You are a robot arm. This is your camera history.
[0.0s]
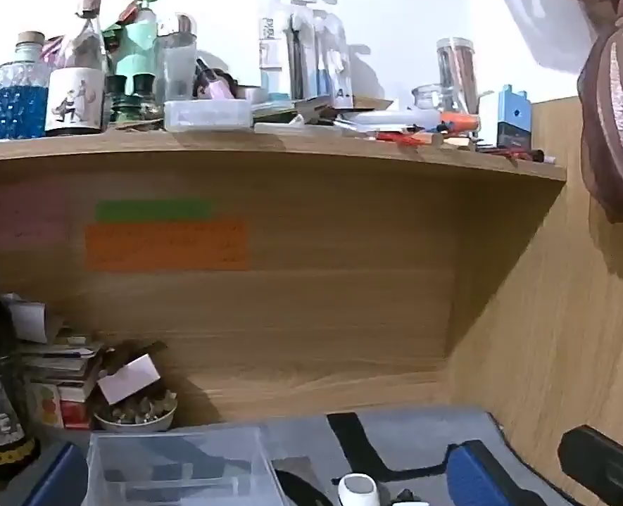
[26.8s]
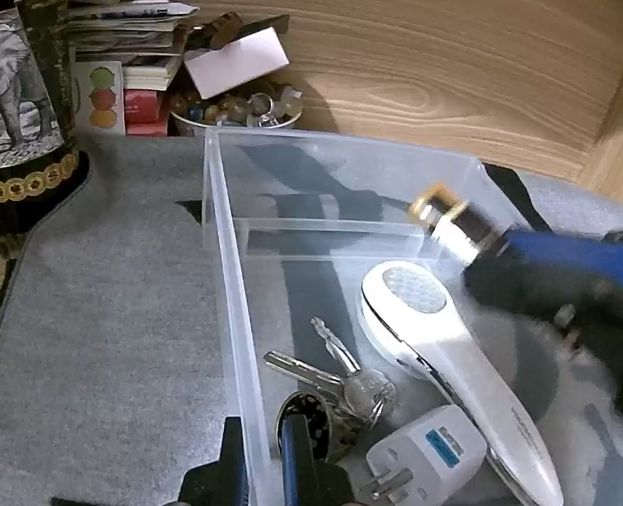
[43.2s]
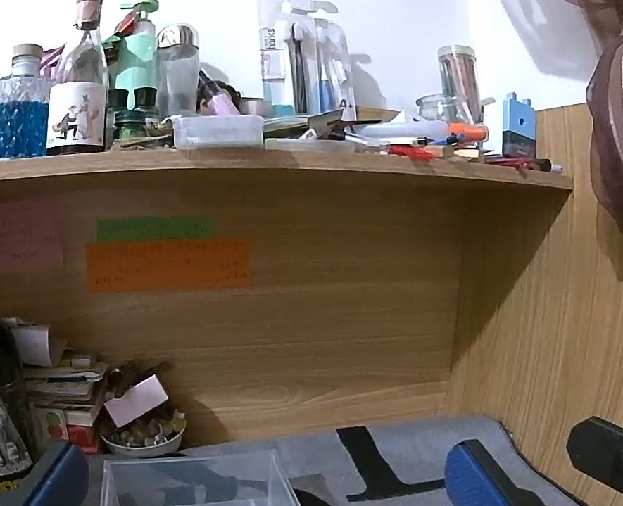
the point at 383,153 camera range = 14.1 in
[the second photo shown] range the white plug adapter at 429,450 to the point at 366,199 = 6.1 in
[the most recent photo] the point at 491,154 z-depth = 19.3 in
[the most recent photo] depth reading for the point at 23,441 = 12.2 in
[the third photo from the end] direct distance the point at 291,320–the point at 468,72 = 16.9 in
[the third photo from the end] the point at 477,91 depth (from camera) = 21.5 in
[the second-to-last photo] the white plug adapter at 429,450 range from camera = 5.3 in
